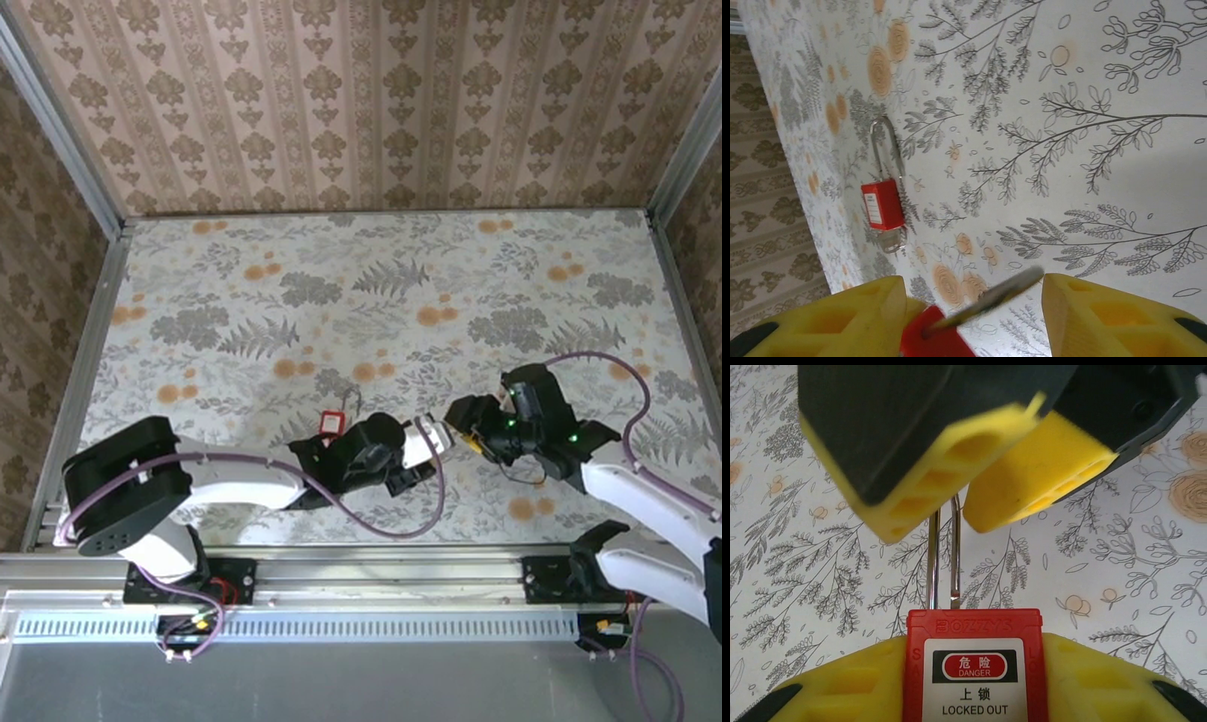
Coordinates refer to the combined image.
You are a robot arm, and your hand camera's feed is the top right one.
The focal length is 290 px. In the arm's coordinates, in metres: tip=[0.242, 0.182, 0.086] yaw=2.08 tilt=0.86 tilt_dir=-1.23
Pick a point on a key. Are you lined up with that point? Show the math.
Key: pixel (942, 336)
Going straight down, the gripper lands at: (1087, 220)
Error right in the picture: about -0.016 m
Error up in the picture: about -0.030 m
Picture right, in the arm's axes = (cos(yaw), sin(yaw)) = (cos(2.08), sin(2.08)) = (-0.487, 0.873)
Picture up, in the arm's axes = (-sin(yaw), cos(yaw)) = (-0.873, -0.487)
Move = error right * picture right + error up * picture up = -0.016 * (-0.487, 0.873) + (-0.030) * (-0.873, -0.487) = (0.034, 0.001) m
New position = tip + move = (0.242, 0.182) + (0.034, 0.001) = (0.276, 0.183) m
Distance to move = sqrt(0.034^2 + 0.001^2) = 0.034 m
Lined up (within 0.02 m)? 0.034 >= 0.02, so no
